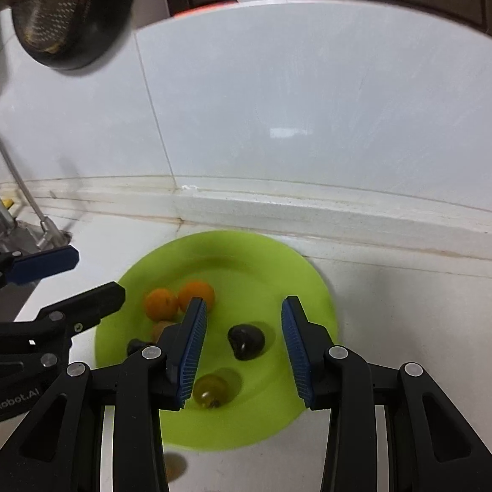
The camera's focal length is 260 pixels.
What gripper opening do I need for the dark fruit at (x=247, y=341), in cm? 2.7 cm
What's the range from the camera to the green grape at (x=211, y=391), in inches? 6.2 in
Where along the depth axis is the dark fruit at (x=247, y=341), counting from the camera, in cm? 18.5 cm
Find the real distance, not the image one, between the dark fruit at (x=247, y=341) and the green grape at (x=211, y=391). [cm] 4.7 cm
